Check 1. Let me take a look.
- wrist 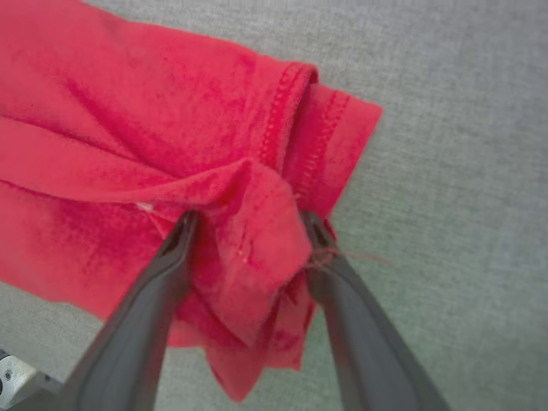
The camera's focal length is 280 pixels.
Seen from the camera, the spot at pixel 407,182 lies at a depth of 107 millimetres.
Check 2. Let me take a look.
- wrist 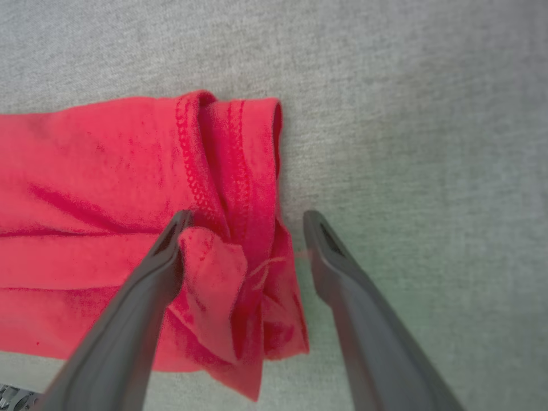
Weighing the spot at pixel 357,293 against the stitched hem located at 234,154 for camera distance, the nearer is the spot at pixel 357,293.
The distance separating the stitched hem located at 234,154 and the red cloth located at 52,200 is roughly 91 millimetres.
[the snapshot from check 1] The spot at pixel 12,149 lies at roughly 104 millimetres from the camera.
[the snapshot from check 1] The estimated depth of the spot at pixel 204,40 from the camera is 104 millimetres.
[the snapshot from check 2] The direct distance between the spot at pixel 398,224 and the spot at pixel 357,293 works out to 42 millimetres.
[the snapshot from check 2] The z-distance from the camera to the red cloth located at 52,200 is 118 millimetres.
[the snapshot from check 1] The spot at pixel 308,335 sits 109 millimetres from the camera.
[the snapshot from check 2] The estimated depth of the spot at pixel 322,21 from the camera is 103 millimetres.
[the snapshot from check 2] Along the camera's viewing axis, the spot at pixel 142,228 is 113 millimetres out.
